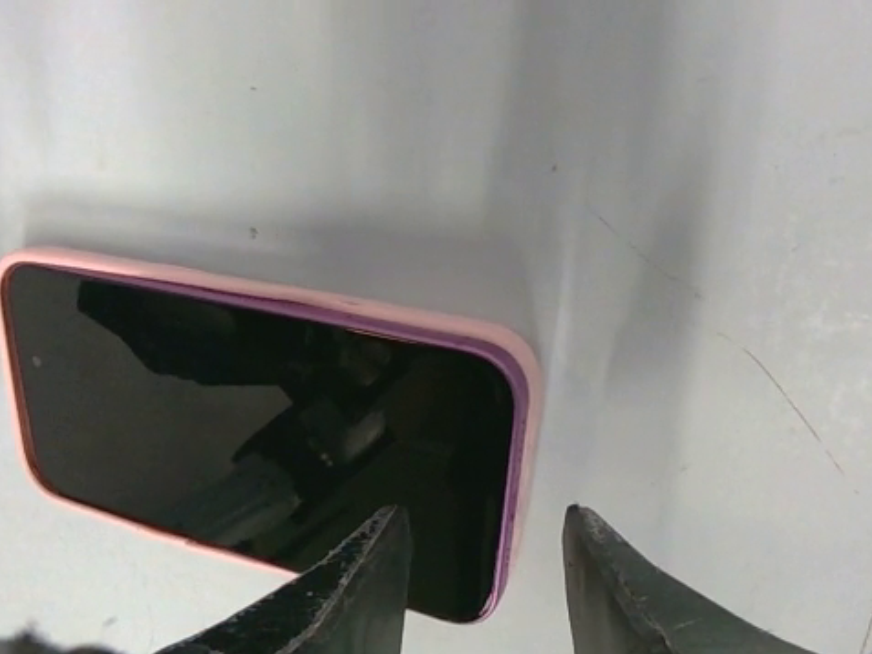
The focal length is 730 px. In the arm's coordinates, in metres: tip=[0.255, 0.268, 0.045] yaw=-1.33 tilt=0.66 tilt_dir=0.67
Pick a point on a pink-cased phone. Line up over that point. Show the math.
Pink-cased phone: pixel (492, 342)
Spot straight below the gripper: (502, 477)
Offset right in the image: about -0.004 m
Offset up in the image: about 0.031 m
Image right, in the arm's axes = (cos(yaw), sin(yaw)) = (cos(-1.33), sin(-1.33)) = (0.238, -0.971)
Image up, in the arm's axes = (-sin(yaw), cos(yaw)) = (0.971, 0.238)
Move = offset right * image right + offset up * image up = -0.004 * (0.238, -0.971) + 0.031 * (0.971, 0.238) = (0.029, 0.011) m
New position = tip + move = (0.255, 0.268) + (0.029, 0.011) = (0.284, 0.279) m
Length of the move = sqrt(0.029^2 + 0.011^2) = 0.031 m
Lined up already (within 0.02 m)? 0.031 >= 0.02, so no
